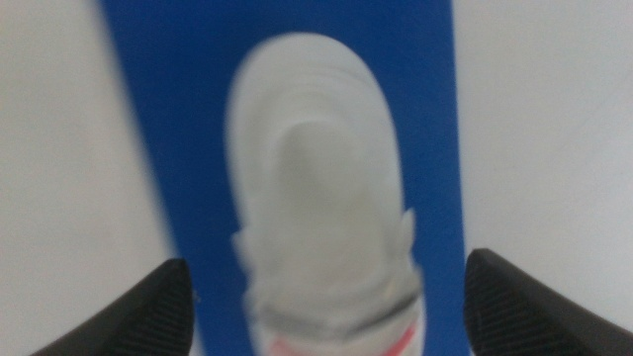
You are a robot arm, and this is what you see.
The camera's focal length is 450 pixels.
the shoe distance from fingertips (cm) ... 4.1
